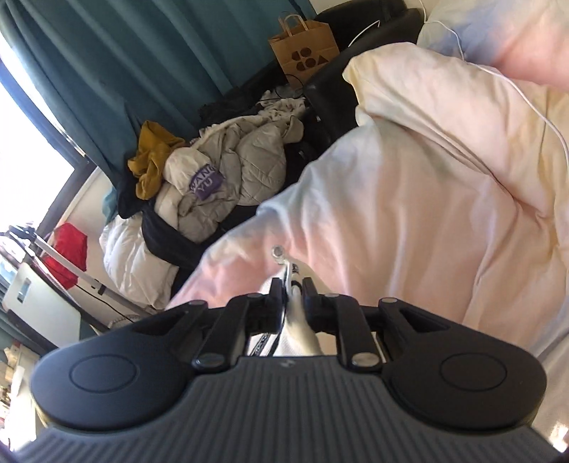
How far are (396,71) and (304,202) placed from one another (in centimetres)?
25.9

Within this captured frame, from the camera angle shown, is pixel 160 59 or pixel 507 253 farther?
pixel 160 59

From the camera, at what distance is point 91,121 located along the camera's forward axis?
853mm

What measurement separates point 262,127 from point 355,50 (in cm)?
41.0

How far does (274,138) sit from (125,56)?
0.846m

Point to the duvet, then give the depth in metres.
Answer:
(408,213), 0.252 metres

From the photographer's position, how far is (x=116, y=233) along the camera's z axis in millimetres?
890

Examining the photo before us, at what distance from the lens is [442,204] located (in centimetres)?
25.5

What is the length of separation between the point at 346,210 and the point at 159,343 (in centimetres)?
24.5

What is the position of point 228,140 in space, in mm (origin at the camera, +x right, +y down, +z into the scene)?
(-197, -261, 820)

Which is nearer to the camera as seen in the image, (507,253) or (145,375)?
(145,375)

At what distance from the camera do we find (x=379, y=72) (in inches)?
14.78

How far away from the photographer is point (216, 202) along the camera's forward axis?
83.1 cm

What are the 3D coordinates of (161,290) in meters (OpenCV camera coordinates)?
(-0.418, 0.224, 0.778)

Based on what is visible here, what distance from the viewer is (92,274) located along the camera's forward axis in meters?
1.099

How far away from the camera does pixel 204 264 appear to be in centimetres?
36.7

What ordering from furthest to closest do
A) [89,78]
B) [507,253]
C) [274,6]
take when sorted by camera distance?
[274,6], [89,78], [507,253]

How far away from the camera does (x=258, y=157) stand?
2.716 feet
